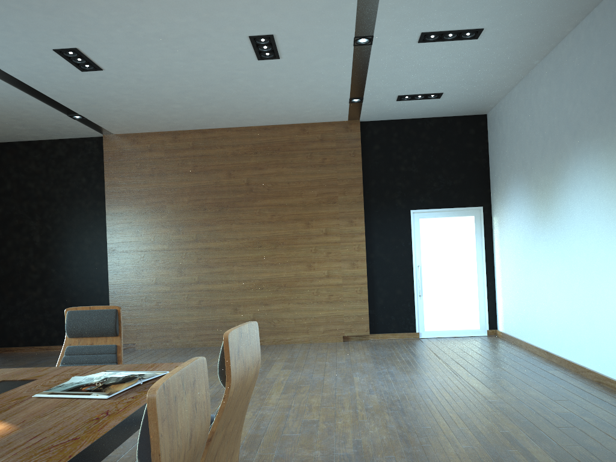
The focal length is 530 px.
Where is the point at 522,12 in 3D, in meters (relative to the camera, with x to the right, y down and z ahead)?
(2.11, -2.39, 5.24)

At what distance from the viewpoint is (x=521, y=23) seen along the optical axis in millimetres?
5486

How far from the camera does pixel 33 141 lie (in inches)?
369

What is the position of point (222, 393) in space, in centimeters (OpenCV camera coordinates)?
(-91, 147, 567)

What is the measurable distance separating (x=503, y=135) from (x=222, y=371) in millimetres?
7426

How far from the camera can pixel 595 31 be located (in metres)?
5.21

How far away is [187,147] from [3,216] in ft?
11.5

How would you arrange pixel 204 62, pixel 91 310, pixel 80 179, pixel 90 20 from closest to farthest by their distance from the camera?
pixel 91 310
pixel 90 20
pixel 204 62
pixel 80 179

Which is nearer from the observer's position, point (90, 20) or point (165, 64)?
point (90, 20)

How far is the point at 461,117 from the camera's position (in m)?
8.97

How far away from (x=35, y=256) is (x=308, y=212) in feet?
15.9

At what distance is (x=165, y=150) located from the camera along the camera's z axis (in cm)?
913

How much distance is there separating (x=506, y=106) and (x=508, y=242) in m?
2.04

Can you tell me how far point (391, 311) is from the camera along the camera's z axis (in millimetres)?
8996

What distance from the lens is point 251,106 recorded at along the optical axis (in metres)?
7.94

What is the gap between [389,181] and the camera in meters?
9.02

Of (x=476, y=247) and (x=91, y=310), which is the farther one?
(x=476, y=247)

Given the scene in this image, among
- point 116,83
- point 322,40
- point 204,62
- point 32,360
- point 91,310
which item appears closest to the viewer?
point 91,310

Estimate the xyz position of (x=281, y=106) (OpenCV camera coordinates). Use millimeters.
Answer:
(-402, -2238, 8012)

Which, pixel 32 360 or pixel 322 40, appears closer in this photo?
pixel 322 40

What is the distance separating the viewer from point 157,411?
1.05m

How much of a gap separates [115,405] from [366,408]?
3.09 metres

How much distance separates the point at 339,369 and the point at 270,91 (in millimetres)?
3822
